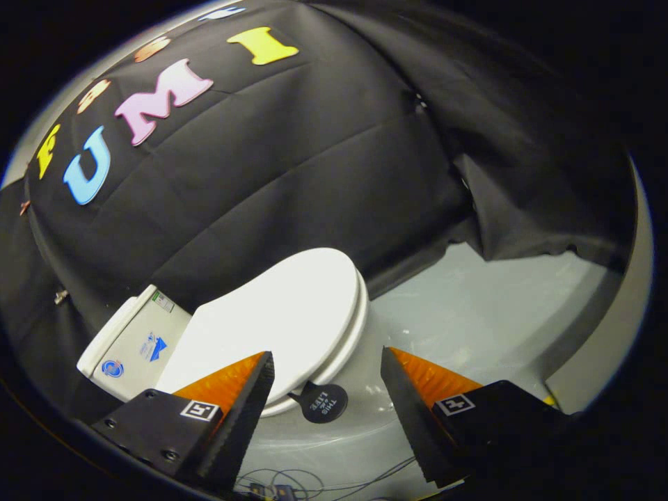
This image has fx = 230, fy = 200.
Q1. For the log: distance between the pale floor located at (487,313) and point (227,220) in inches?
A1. 33.5

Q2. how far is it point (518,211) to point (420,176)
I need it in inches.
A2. 16.0

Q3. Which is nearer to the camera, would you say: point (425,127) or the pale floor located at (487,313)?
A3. pale floor located at (487,313)

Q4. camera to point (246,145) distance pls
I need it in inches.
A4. 22.9

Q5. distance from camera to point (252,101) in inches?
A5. 20.6

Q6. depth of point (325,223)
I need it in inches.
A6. 28.7

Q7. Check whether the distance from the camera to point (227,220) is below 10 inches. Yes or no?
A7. no

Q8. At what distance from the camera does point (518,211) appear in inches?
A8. 24.4

